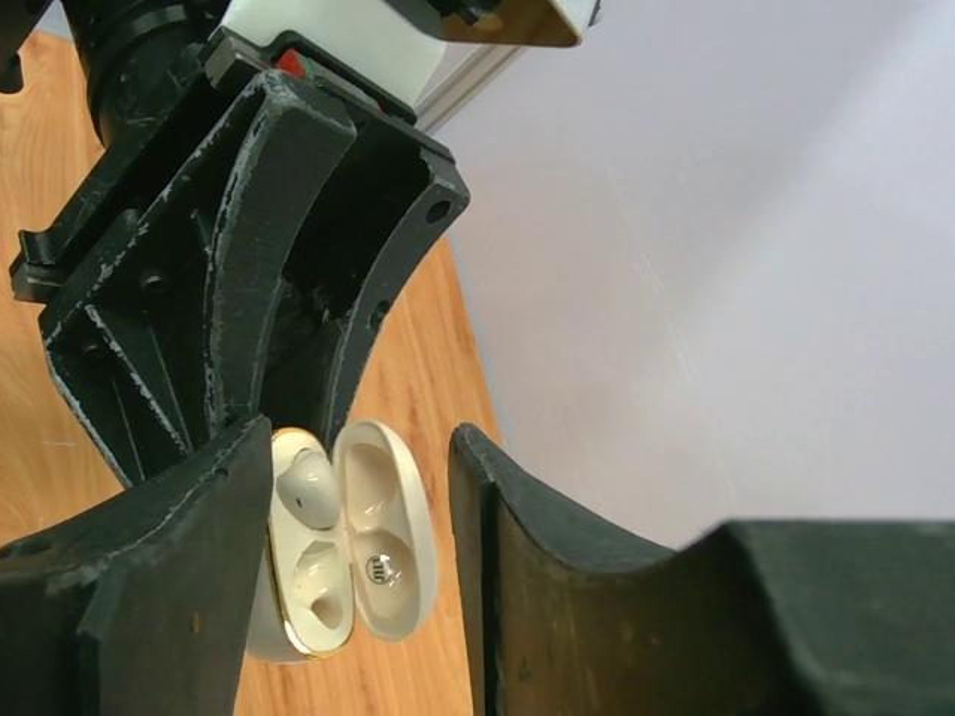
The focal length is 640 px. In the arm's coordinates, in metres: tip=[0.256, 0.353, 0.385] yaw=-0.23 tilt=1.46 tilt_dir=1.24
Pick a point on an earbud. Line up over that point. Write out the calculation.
Earbud: pixel (308, 485)
Where the gripper would land: (321, 450)
Offset right in the picture ~ -0.005 m
Offset up in the picture ~ -0.010 m
Picture right, in the arm's axes = (cos(yaw), sin(yaw)) = (cos(-0.23), sin(-0.23)) = (0.974, -0.228)
Picture up, in the arm's axes = (-sin(yaw), cos(yaw)) = (0.228, 0.974)
Move = offset right * picture right + offset up * picture up = -0.005 * (0.974, -0.228) + (-0.010) * (0.228, 0.974) = (-0.007, -0.009) m
New position = tip + move = (0.256, 0.353) + (-0.007, -0.009) = (0.249, 0.344) m
Distance to move = sqrt((-0.007)**2 + (-0.009)**2) = 0.011 m
Lined up before moving (within 0.02 m)? 0.011 < 0.02, so yes
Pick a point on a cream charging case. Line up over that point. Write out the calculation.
Cream charging case: pixel (343, 570)
Where the gripper would land: (321, 450)
Offset right in the picture ~ 0.011 m
Offset up in the picture ~ -0.027 m
Picture right, in the arm's axes = (cos(yaw), sin(yaw)) = (cos(-0.23), sin(-0.23)) = (0.974, -0.228)
Picture up, in the arm's axes = (-sin(yaw), cos(yaw)) = (0.228, 0.974)
Move = offset right * picture right + offset up * picture up = 0.011 * (0.974, -0.228) + (-0.027) * (0.228, 0.974) = (0.005, -0.029) m
New position = tip + move = (0.256, 0.353) + (0.005, -0.029) = (0.261, 0.324) m
Distance to move = sqrt(0.005**2 + (-0.029)**2) = 0.029 m
Lined up before moving (within 0.02 m)? 0.029 >= 0.02, so no
